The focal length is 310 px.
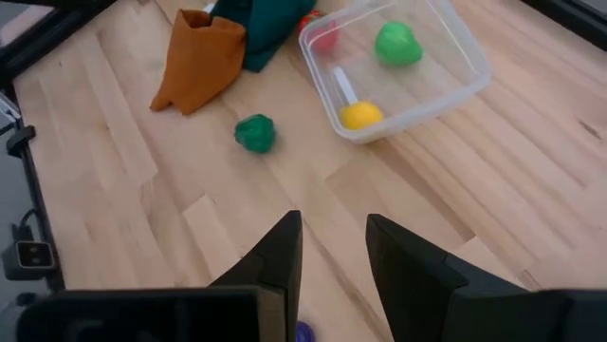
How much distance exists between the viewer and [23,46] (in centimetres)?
63.4

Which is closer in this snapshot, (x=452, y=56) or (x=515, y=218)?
(x=515, y=218)

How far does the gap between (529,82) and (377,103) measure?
6.99 inches

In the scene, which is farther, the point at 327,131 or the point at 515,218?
the point at 327,131

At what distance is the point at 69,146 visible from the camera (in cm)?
52.5

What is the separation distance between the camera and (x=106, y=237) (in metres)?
0.44

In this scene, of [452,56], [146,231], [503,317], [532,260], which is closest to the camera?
[503,317]

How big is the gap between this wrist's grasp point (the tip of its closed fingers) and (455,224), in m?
0.27

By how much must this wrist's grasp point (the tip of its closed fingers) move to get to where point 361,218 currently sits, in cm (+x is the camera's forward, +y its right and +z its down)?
(25.0, 5.8, 3.1)

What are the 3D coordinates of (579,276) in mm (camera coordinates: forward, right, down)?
(289, 262, 96)

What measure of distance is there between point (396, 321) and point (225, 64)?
432 mm

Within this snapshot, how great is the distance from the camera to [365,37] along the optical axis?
442mm

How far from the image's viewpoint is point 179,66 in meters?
0.44

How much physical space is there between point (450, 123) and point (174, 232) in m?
0.38

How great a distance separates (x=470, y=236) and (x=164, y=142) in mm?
433

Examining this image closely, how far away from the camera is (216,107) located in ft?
1.54

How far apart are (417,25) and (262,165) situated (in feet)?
0.96

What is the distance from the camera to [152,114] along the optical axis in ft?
1.64

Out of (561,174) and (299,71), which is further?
(299,71)

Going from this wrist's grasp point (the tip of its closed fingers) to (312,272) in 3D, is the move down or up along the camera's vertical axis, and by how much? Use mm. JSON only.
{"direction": "down", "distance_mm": 93}

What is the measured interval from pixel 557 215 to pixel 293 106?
328 mm

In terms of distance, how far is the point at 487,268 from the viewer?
31.0 centimetres

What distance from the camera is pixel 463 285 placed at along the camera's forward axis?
6.1 cm

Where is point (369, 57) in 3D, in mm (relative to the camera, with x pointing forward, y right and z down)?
(429, 93, -163)

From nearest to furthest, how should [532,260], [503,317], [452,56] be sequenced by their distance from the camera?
[503,317]
[532,260]
[452,56]

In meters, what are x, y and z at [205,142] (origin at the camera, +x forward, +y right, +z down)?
(0.453, -0.143, -0.048)

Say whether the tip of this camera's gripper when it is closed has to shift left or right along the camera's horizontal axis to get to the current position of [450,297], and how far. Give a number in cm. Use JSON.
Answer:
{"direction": "right", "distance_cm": 1.9}
